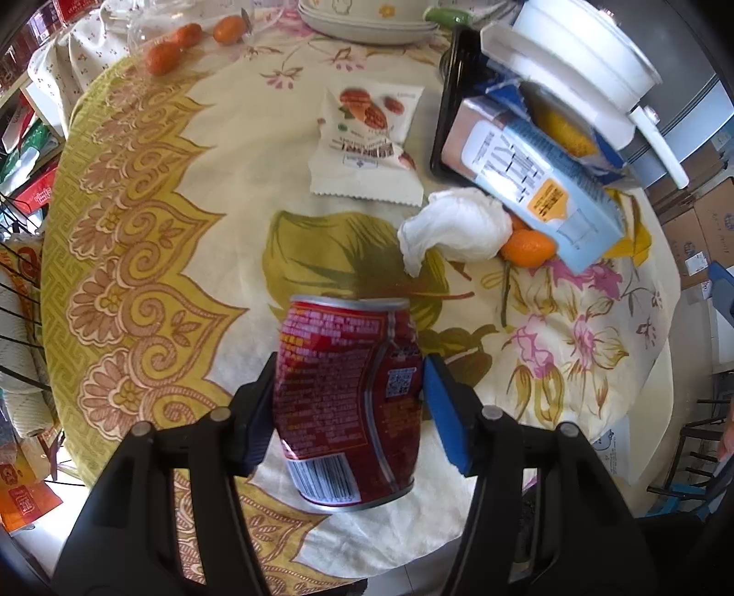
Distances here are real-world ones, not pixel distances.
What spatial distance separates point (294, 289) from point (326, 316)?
0.209ft

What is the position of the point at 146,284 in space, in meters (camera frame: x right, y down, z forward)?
(-0.121, -0.003, 0.131)

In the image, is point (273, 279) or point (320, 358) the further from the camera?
point (273, 279)

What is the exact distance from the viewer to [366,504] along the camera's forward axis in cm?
8.1

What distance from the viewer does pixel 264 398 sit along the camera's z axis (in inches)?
3.29

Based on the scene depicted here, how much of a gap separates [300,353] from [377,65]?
0.27 m

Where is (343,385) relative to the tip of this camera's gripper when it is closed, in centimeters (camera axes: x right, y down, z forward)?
(-0.3, -0.4, -4.5)

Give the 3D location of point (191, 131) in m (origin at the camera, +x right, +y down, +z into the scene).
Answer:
(-0.122, -0.118, 0.162)

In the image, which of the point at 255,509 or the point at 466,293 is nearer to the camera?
the point at 255,509

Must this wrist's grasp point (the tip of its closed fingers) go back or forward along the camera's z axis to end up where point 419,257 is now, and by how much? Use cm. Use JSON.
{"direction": "forward", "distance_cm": 2.0}

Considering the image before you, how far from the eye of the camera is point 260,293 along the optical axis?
0.14 meters

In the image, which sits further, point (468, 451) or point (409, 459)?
point (409, 459)

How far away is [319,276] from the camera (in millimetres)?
148

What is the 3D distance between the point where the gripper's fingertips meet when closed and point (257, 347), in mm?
49

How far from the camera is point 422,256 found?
0.496ft

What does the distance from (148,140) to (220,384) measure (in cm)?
19.4

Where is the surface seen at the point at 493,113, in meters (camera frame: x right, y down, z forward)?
(0.076, -0.096, 0.118)

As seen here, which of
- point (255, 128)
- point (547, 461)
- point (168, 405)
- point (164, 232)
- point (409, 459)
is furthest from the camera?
point (255, 128)

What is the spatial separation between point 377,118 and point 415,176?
54 mm

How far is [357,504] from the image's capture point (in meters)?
0.08

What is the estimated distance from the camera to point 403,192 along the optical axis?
0.518ft

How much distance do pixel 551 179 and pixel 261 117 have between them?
195 mm

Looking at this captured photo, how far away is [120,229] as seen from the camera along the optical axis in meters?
0.14

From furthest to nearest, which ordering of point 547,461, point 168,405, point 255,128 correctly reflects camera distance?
point 255,128 > point 168,405 > point 547,461

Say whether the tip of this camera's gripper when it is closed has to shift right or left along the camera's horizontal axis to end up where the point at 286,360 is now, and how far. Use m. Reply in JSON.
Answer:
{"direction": "left", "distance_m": 0.021}

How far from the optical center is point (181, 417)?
116 mm

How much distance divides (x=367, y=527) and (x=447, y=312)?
0.13 m
